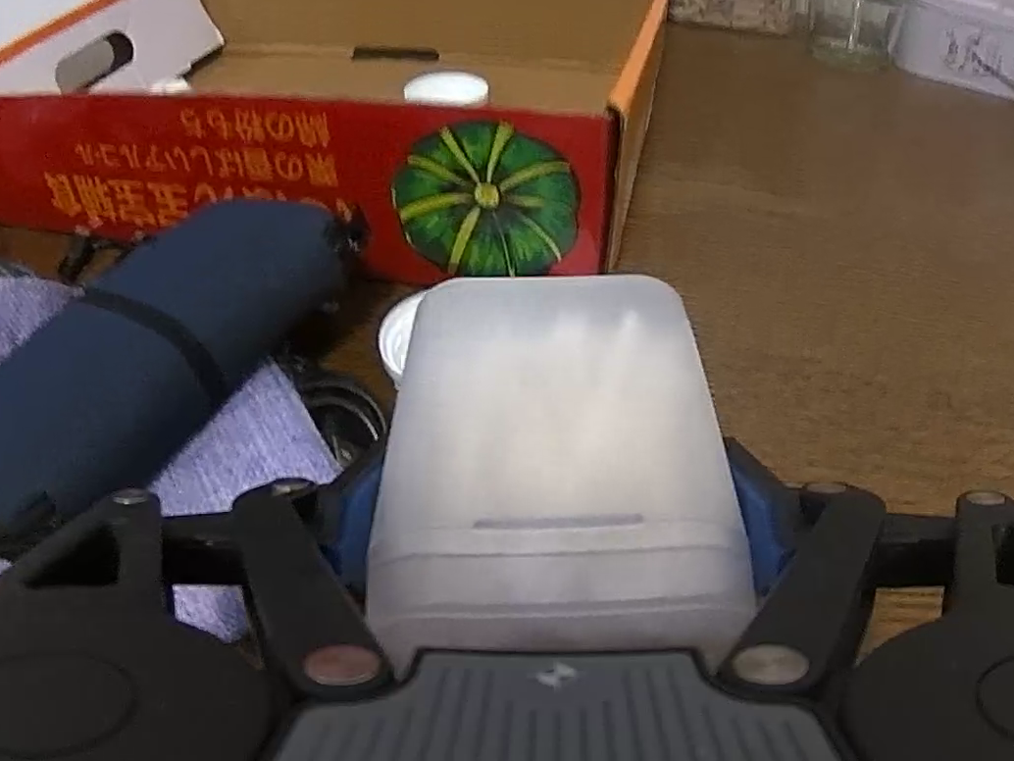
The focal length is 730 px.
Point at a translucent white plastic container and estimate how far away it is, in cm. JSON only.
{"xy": [555, 497], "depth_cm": 9.7}
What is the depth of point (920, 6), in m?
0.45
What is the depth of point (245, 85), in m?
0.41
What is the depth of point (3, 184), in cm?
26.7
